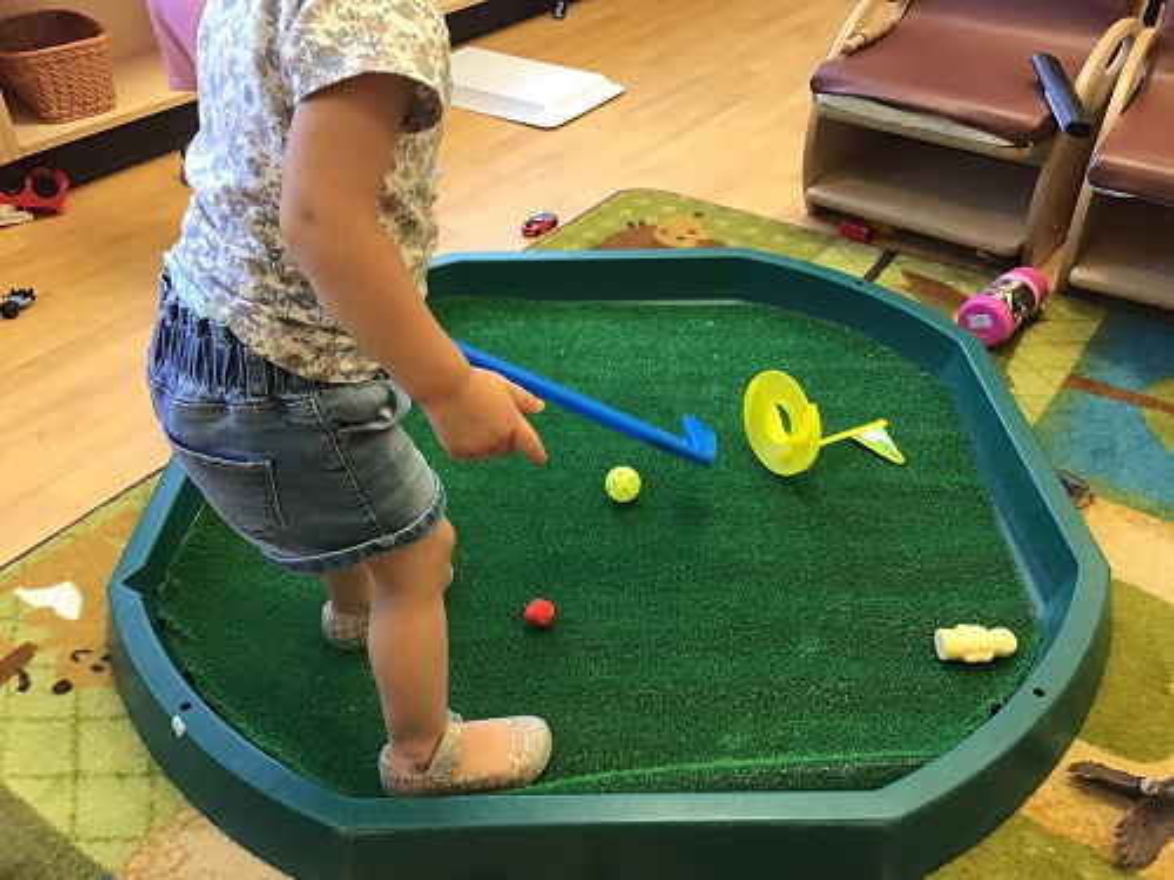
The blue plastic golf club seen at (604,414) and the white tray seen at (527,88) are 4 feet apart.
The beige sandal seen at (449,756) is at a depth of 5 feet.
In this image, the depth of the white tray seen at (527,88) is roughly 9 feet.
